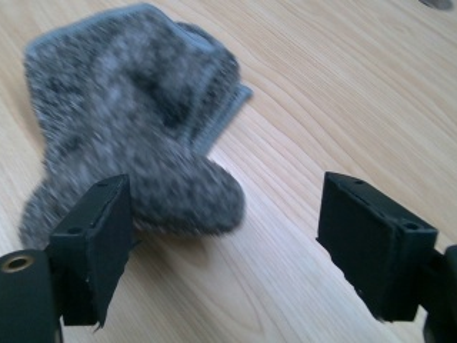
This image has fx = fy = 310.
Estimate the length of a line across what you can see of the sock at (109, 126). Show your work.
Actual size: about 11.0 cm
Edge pixels: (39, 124), (223, 130)
Size in the image = sqrt((223 - 39)^2 + (130 - 124)^2) = 184 px
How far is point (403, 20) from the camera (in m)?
0.312
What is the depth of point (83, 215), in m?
0.073
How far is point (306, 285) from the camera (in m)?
0.163
